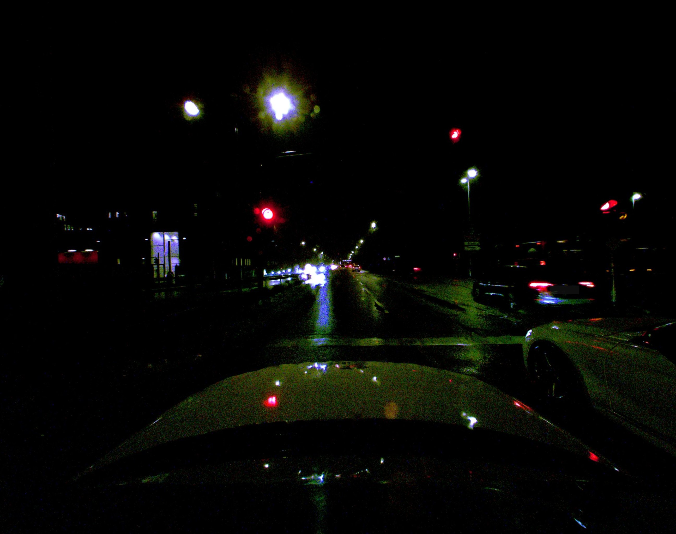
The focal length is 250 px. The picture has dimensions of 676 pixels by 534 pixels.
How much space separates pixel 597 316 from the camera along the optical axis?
292cm

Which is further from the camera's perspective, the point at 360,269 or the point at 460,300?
the point at 360,269

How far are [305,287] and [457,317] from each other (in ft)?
32.7

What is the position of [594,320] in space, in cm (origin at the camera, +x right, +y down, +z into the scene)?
(265, 57, 266)

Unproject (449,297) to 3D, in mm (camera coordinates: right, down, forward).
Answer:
(4937, 1443, 11710)

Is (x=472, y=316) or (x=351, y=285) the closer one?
(x=472, y=316)

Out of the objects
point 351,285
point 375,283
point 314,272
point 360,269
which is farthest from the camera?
point 360,269

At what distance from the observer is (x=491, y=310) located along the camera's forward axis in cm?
813

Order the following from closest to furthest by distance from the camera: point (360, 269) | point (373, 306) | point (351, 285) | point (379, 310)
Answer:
point (379, 310) < point (373, 306) < point (351, 285) < point (360, 269)

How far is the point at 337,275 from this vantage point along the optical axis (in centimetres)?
4231

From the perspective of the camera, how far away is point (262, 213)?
8851 millimetres

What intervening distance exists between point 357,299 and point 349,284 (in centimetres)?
886

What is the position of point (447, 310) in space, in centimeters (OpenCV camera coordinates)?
(352, 149, 846)

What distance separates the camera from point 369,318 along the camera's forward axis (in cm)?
732

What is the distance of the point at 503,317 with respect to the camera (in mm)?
7154

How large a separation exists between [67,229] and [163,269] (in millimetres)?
38306

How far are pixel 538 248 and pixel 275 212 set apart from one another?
66.4 ft

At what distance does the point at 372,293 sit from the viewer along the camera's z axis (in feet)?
44.6

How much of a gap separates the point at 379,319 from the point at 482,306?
168 inches

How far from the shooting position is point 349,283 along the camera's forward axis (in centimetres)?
2141

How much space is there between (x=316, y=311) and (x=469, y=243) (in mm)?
22110

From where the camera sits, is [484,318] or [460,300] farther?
[460,300]

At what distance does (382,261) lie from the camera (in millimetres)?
52942
